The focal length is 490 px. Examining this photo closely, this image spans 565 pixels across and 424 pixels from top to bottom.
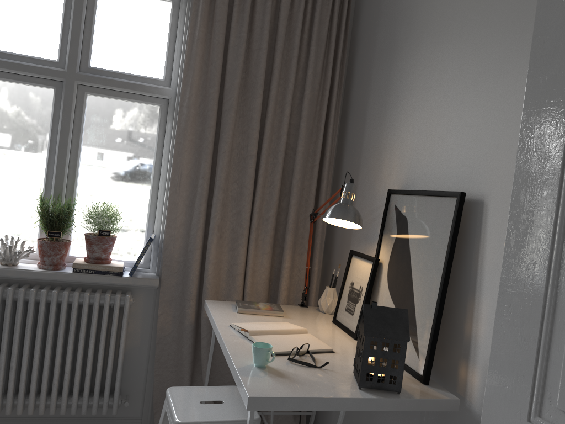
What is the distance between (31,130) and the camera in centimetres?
247

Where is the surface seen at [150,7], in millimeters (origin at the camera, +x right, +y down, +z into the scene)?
(-696, -1068, 2579)

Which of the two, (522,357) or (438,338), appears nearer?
(522,357)

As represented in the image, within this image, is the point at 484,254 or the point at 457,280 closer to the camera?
the point at 484,254

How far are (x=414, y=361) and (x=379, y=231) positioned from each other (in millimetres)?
569

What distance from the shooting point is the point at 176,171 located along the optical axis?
245 cm

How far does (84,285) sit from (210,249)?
66 cm

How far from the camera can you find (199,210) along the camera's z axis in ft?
8.01

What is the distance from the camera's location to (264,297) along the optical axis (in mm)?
2550

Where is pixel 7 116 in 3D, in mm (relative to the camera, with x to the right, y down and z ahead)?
(-1369, -465, 2435)

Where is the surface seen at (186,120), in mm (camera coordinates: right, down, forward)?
(-478, -445, 2432)

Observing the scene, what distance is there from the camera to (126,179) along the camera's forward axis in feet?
8.52

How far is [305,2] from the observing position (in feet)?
8.54

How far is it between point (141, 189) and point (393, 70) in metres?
1.42

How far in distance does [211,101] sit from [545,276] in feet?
5.88

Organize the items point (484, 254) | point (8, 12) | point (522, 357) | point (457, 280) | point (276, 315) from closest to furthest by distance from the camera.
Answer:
point (522, 357)
point (484, 254)
point (457, 280)
point (276, 315)
point (8, 12)

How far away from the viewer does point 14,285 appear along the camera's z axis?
90.8 inches

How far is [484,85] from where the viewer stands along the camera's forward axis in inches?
61.4

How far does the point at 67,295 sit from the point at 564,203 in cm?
210

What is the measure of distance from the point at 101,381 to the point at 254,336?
3.74ft

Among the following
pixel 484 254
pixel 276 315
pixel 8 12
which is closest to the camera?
pixel 484 254

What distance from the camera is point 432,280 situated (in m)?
1.60

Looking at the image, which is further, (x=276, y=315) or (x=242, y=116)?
(x=242, y=116)
